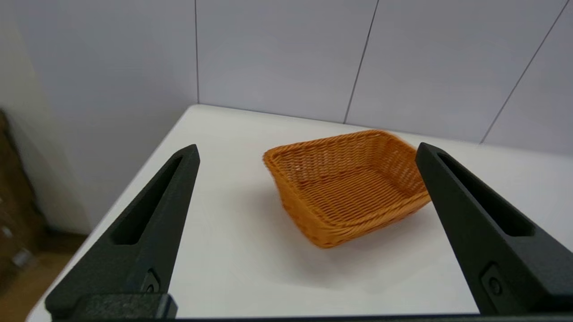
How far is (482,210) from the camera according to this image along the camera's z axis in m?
0.08

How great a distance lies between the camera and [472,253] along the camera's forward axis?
0.284 feet

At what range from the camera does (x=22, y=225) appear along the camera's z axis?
1028mm

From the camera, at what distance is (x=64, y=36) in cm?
65.1

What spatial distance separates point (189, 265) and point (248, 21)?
504mm

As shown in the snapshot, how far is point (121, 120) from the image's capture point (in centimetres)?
77.9

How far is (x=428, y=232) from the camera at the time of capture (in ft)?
1.58

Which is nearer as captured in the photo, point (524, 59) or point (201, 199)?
point (201, 199)

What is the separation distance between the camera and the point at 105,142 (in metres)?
0.83

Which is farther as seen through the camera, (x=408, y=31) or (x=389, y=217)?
(x=408, y=31)

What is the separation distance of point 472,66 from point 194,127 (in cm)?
64.9

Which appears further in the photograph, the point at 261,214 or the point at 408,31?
the point at 408,31

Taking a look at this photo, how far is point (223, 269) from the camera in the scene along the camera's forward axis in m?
0.36

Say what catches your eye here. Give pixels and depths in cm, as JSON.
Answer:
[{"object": "table", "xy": [224, 251], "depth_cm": 38.5}, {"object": "basket", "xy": [347, 185], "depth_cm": 54.2}]

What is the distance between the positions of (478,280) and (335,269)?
32.5 centimetres

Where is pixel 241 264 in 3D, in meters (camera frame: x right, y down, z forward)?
(-0.065, 0.130, 0.373)

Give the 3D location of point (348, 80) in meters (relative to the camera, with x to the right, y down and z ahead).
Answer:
(0.136, -0.202, 0.688)

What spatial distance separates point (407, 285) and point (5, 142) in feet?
3.87
